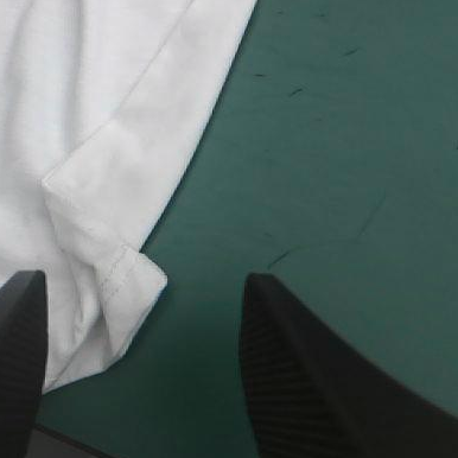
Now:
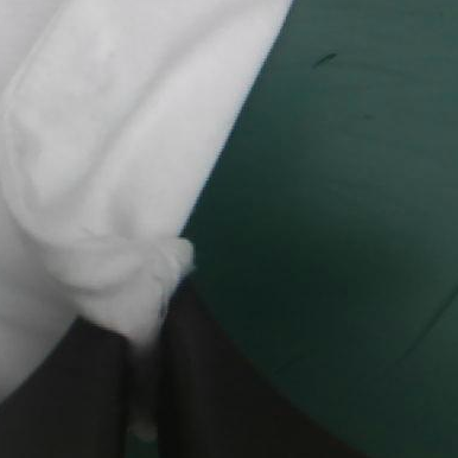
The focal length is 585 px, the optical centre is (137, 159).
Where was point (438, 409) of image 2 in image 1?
[375, 283]
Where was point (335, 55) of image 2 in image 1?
[305, 88]
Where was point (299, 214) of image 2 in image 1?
[290, 170]
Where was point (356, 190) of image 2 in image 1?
[320, 157]
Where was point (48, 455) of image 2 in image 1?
on the gripper
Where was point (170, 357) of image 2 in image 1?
on the gripper
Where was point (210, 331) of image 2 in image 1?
on the gripper
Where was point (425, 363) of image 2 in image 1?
[365, 255]
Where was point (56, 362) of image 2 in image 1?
on the gripper
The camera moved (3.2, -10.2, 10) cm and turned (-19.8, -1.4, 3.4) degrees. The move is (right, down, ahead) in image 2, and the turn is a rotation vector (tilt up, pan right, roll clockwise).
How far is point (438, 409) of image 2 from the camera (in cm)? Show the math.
Same point in image 1: (375, 283)
Lens distortion: small
Without the rotation = (375, 283) rotated by (19.8, 1.4, -3.4) degrees = (391, 64)
Disparity in y = 64 - 409 = -345 px
Pixels from centre = 64 - 159 = -95 px
Depth = (focal length × move down - pixels from centre × move ahead) / disparity = (585 × (-10.2) - (-95) × 10) / (-345) = (-5967 - (-950)) / (-345) = -5017 / (-345) = 14.5 cm
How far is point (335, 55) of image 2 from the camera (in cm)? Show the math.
Same point in image 1: (305, 88)
Lens distortion: small
Without the rotation = (305, 88) rotated by (19.8, 1.4, -3.4) degrees = (330, -149)
Disparity in y = -149 - 55 = -204 px
Pixels from centre = -149 - 159 = -308 px
Depth = (focal length × move down - pixels from centre × move ahead) / disparity = (585 × (-10.2) - (-308) × 10) / (-204) = (-5967 - (-3080)) / (-204) = -2887 / (-204) = 14.2 cm
